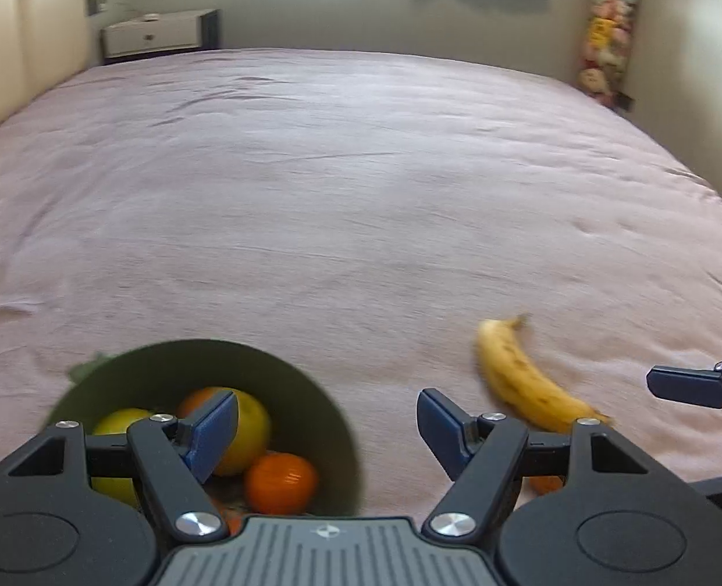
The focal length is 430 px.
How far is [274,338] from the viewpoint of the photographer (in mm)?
378

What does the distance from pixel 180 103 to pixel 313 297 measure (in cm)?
72.8

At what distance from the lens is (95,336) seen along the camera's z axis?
0.353 metres

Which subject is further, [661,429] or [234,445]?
[661,429]

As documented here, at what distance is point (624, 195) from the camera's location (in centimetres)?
69.1

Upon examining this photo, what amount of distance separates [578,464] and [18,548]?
10.0 cm

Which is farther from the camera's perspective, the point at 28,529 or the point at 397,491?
the point at 397,491

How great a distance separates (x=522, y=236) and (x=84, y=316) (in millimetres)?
524

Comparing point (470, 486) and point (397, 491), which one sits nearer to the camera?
point (470, 486)

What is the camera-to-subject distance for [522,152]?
770 millimetres

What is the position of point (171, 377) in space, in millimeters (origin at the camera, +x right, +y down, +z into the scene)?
(-129, 58, 275)

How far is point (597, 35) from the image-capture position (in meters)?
1.843

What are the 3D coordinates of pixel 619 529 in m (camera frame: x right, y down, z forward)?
(0.043, 0.038, 0.054)

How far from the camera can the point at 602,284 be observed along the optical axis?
47.4 cm

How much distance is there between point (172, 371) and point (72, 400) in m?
0.074

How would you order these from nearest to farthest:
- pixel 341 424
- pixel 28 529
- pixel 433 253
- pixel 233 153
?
1. pixel 28 529
2. pixel 341 424
3. pixel 433 253
4. pixel 233 153

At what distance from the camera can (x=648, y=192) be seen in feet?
2.395

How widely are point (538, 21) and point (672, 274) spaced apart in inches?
83.50

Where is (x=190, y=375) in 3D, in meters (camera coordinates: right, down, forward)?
(-0.117, 0.057, 0.280)

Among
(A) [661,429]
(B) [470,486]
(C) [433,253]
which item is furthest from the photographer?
(C) [433,253]

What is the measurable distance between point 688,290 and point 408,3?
203.2 cm

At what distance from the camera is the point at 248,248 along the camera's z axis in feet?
1.552

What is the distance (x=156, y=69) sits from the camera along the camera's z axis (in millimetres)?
1163
